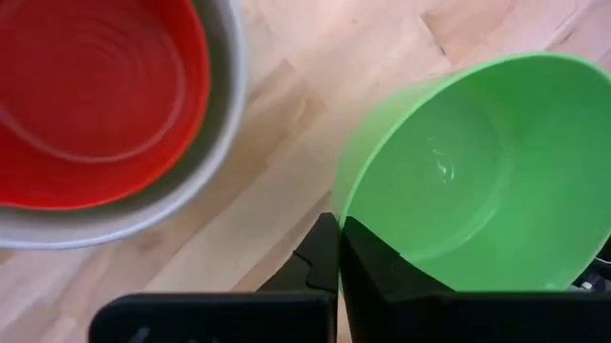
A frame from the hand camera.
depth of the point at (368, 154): 96 mm
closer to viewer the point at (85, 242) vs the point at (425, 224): the point at (85, 242)
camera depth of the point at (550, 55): 101 mm
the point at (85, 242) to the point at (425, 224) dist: 158 mm
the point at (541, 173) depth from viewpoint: 148 mm
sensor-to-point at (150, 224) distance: 132 mm
